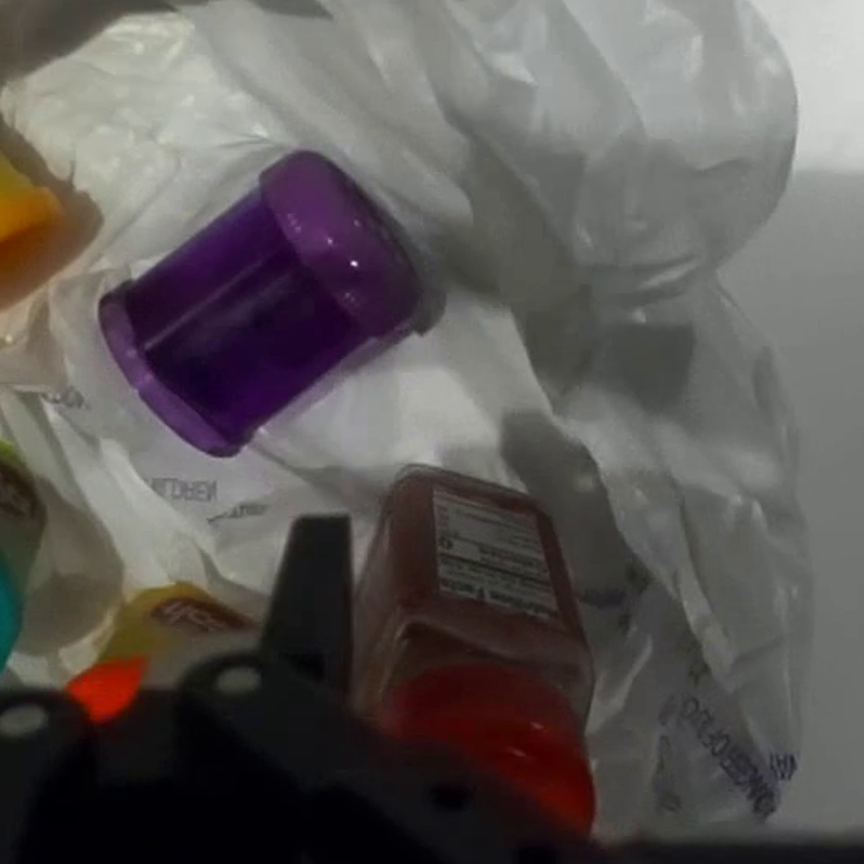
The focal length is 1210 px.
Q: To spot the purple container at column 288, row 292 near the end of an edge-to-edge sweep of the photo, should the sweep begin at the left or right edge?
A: Right
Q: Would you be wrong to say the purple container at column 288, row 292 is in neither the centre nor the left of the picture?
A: Yes
